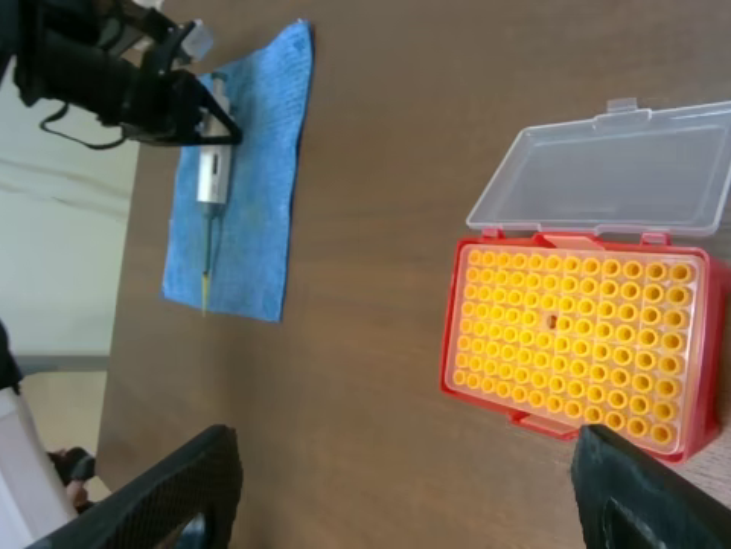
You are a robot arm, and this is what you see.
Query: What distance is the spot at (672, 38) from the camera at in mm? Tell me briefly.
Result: Roughly 248 mm.
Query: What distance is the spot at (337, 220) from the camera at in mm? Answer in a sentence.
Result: The camera is 445 mm from the spot at (337, 220).
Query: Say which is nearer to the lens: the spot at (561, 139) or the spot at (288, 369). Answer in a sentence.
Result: That's the spot at (561, 139).
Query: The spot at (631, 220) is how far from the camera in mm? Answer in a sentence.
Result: The depth is 246 mm.
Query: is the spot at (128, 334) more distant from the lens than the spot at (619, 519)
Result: yes
